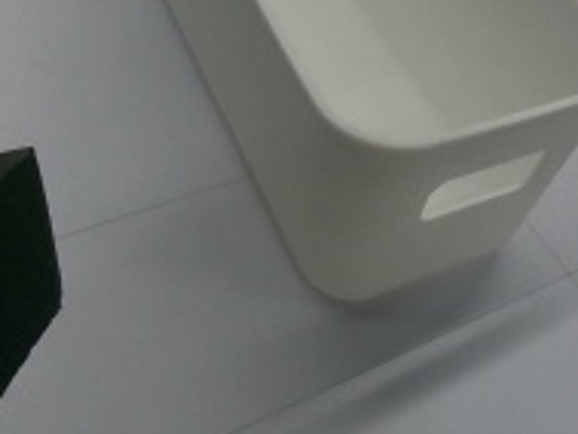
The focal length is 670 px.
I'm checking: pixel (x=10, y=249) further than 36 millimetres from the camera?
Yes.
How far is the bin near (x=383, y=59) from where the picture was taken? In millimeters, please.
311
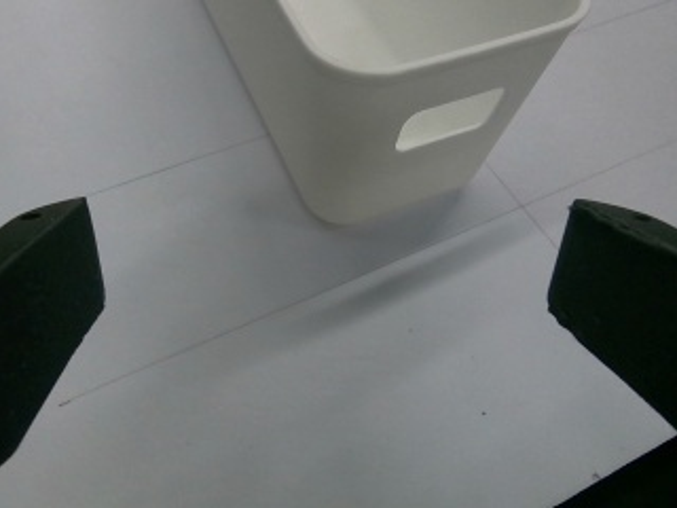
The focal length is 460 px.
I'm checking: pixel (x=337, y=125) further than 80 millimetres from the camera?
Yes.
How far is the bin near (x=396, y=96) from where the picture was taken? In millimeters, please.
139
